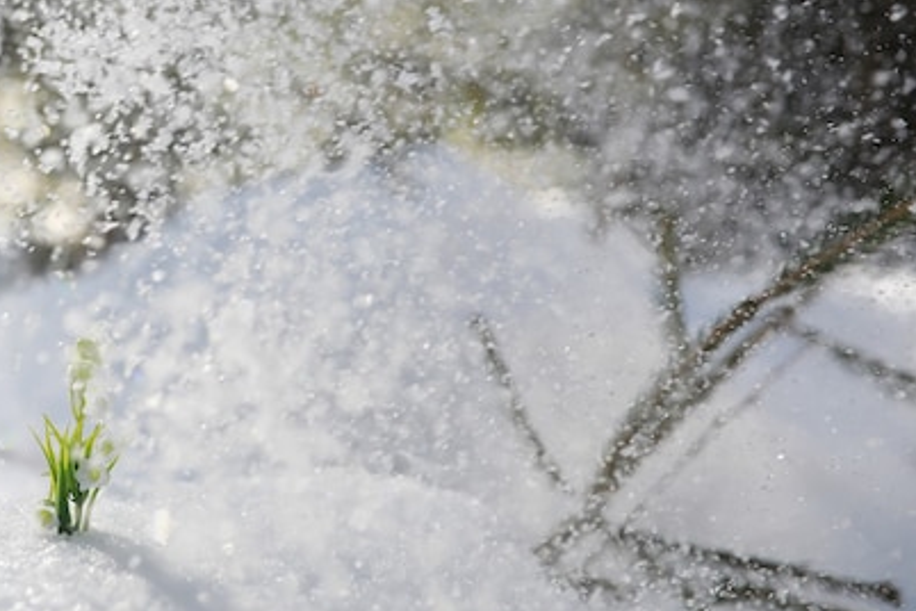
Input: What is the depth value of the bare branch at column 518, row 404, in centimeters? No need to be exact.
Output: 123
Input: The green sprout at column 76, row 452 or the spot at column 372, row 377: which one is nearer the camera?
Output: green sprout at column 76, row 452
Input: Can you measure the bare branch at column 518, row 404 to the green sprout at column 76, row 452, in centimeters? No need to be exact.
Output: 32
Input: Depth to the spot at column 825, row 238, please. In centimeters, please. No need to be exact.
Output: 129
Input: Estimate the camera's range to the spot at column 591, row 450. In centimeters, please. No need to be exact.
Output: 120
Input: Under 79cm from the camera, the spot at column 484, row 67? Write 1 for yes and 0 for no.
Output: 0
